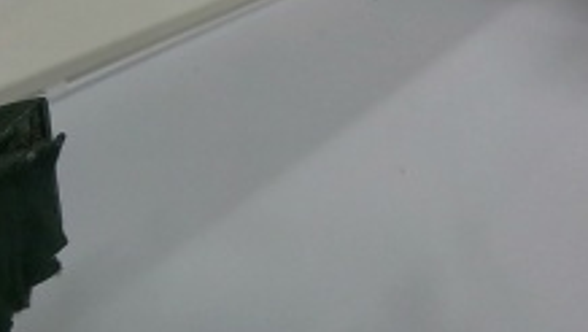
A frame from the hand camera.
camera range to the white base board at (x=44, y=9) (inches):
9.5
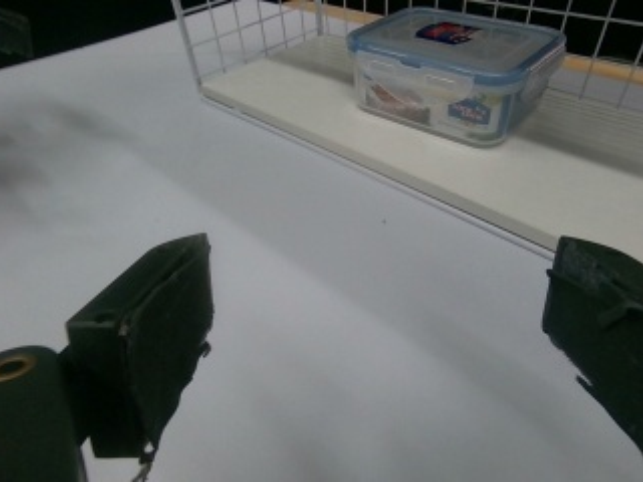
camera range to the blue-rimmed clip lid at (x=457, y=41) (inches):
10.6
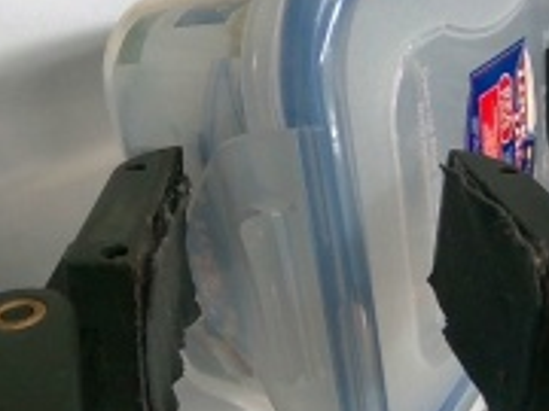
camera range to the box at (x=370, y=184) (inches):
3.9
